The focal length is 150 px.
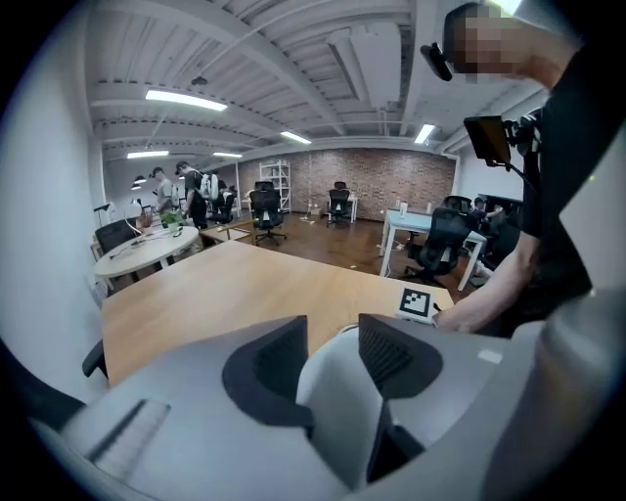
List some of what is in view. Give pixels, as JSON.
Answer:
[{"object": "white handle", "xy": [344, 392]}]

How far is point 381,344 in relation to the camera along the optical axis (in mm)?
78
